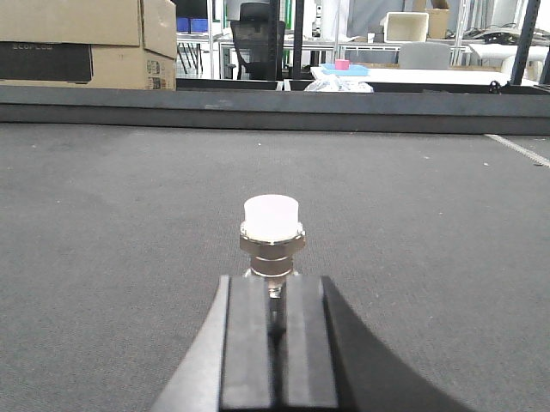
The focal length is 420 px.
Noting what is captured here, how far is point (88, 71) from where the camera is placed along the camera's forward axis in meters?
0.927

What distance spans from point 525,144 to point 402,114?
0.857 ft

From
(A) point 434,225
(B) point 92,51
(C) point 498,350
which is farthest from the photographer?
(B) point 92,51

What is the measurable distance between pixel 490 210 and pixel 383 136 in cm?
40.0

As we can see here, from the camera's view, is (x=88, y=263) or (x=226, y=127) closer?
(x=88, y=263)

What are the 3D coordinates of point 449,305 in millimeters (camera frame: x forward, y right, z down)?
(387, 159, 102)

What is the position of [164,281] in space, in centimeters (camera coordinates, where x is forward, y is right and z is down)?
(41.2, -10.6, 8.7)

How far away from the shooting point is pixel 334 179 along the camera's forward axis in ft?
2.245

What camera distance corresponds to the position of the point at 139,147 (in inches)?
32.58

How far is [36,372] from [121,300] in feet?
0.297

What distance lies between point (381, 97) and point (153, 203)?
0.599 meters

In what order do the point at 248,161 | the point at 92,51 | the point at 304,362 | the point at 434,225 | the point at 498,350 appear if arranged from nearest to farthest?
the point at 304,362, the point at 498,350, the point at 434,225, the point at 248,161, the point at 92,51

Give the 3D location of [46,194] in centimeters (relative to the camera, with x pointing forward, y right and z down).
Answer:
(60.4, -32.1, 0.3)

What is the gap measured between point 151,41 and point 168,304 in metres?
0.785

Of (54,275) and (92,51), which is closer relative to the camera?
(54,275)

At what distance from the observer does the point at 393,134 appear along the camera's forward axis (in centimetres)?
97.5

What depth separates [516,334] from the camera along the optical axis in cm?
35.0

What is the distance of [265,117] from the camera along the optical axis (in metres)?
0.968

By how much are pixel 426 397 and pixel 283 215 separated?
0.667ft

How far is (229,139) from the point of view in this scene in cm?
89.7

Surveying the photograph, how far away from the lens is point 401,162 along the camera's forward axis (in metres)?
0.777

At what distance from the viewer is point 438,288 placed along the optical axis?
412mm

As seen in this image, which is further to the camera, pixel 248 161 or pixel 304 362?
pixel 248 161
